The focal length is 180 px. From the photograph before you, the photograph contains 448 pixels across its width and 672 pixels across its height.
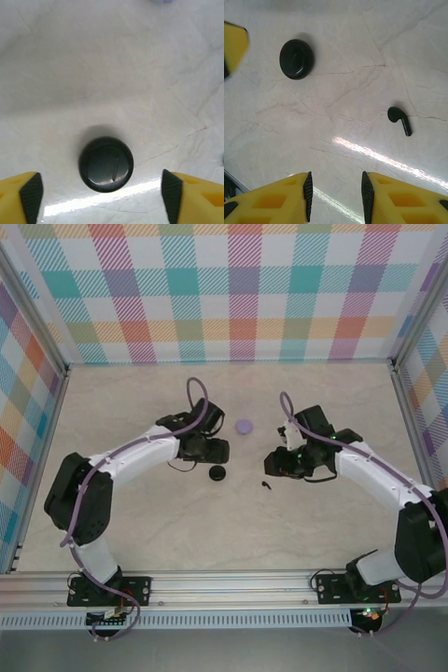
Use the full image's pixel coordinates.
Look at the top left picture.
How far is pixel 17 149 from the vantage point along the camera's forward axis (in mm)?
156

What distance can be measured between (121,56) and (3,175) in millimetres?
151

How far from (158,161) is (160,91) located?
0.229 ft

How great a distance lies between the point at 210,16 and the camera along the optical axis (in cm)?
18.9

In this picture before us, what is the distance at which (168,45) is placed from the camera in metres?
0.181

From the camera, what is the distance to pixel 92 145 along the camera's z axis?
0.511ft

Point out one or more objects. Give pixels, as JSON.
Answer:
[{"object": "lilac case", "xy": [163, 1]}]

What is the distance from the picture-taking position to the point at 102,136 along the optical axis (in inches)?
6.79

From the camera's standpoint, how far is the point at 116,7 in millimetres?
168

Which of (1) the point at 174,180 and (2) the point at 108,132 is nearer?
(1) the point at 174,180

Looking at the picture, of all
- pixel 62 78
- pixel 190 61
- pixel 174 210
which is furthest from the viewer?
pixel 190 61

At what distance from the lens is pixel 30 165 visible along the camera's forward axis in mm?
160

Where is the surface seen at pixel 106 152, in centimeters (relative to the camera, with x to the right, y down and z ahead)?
(-0.5, 3.5, 15.6)

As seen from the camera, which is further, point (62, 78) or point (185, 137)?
point (185, 137)

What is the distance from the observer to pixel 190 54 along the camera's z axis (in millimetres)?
187

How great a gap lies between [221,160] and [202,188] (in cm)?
15.7

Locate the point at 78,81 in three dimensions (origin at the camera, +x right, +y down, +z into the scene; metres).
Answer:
(-0.030, -0.028, 0.164)

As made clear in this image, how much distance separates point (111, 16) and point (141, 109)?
91 mm
